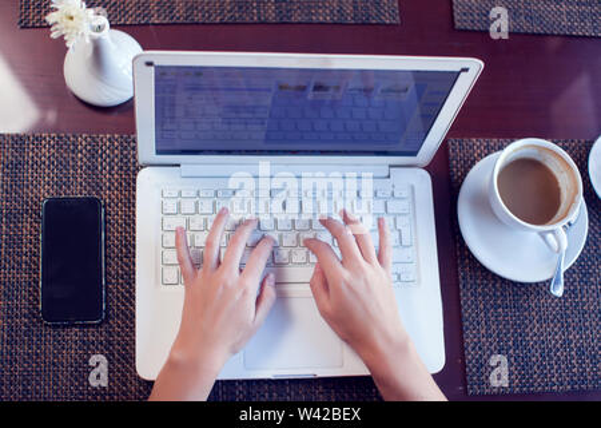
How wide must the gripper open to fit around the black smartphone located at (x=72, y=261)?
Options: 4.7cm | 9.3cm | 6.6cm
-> 6.6cm
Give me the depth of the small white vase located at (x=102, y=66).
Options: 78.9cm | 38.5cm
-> 78.9cm
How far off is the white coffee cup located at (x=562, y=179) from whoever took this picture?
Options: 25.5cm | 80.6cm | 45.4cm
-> 80.6cm
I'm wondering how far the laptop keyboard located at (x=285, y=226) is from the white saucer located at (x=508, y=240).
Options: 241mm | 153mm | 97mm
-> 241mm
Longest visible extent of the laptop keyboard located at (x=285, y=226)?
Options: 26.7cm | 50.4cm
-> 26.7cm
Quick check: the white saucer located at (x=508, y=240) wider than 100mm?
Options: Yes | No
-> Yes
